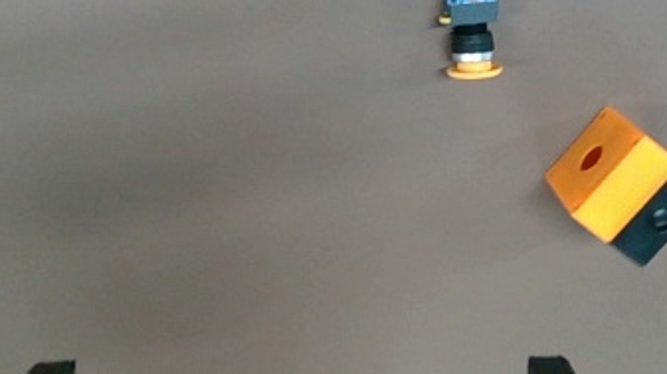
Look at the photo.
Which of the orange cube at pixel (626, 183) or the yellow-capped button at pixel (470, 22) sits with a smaller gap to the image's lower border?
the orange cube

If this photo were mirrored by mistake, on which side of the yellow-capped button at pixel (470, 22) would the orange cube at pixel (626, 183) appear, left or right?
left

If the robot collected items in top-down order as shown in the photo, which of the orange cube at pixel (626, 183) or the yellow-capped button at pixel (470, 22) would be collected earlier?
the yellow-capped button

From the camera's perspective, if the gripper moves sideways to knock the yellow-capped button at pixel (470, 22) aside, is the gripper side closest to the yellow-capped button at pixel (470, 22) its left or right?
right

